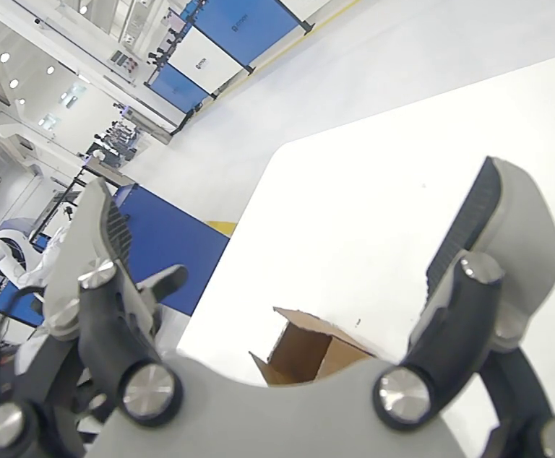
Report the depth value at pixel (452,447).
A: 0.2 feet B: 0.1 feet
A
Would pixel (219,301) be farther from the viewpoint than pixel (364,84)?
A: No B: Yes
A
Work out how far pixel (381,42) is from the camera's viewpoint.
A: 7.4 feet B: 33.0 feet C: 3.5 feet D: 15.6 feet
A
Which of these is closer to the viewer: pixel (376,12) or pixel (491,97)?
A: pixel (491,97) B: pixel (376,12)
A
